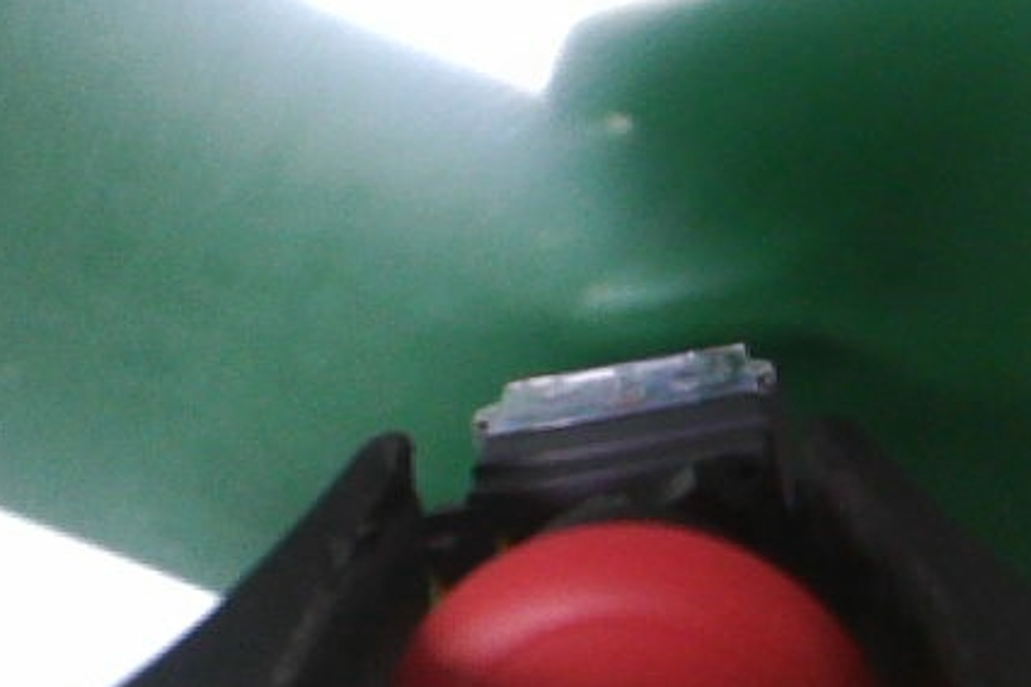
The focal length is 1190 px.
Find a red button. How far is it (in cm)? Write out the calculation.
Location: (625, 664)
Edge pixels: (400, 665), (865, 665)
Span in the image = 865 - 400 = 465 px
True span ≈ 3.5 cm
Distance = focal length × true span / span in the image = 1190 × 3.5 / 465 = 9.0 cm
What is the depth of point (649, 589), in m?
0.09
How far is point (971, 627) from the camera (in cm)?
7.8
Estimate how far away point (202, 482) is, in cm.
18.8
